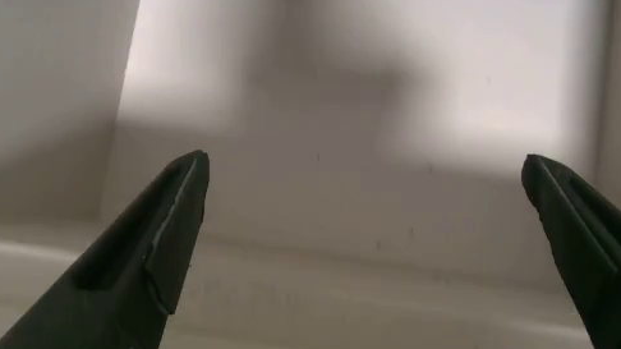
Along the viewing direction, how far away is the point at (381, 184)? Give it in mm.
280

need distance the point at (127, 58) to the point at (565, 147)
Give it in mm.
305

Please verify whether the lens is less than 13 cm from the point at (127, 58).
no

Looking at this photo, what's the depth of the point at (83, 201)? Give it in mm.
282

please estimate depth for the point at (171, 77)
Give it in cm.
29.5

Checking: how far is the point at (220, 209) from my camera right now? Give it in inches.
11.3

